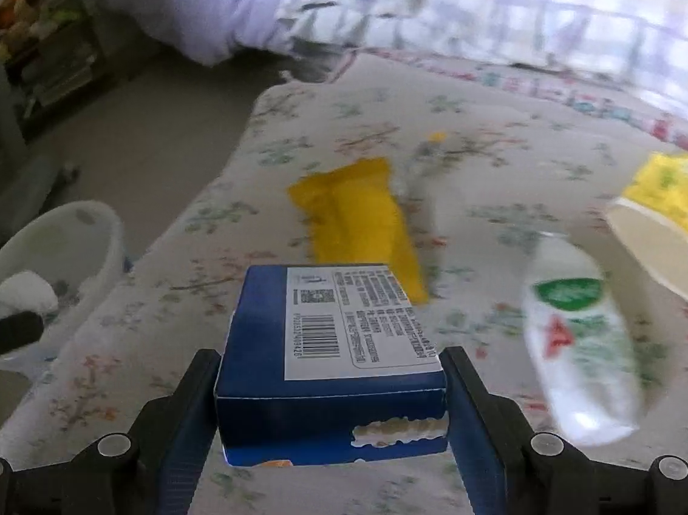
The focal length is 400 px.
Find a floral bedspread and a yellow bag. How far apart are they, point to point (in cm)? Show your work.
Floral bedspread: at (540, 149), depth ≈ 25.5 cm
Yellow bag: at (351, 209), depth ≈ 24.6 cm
Gap across the image ≈ 14.5 cm
Depth gap = 25.5 - 24.6 = 0.9 cm
Total distance = sqrt(gap across the image^2 + depth gap^2) = sqrt(14.5^2 + 0.9^2) = 14.5 cm
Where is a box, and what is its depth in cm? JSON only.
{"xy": [331, 371], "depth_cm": 9.5}
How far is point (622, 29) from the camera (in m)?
0.23
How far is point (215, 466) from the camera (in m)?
0.20
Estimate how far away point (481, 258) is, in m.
0.21
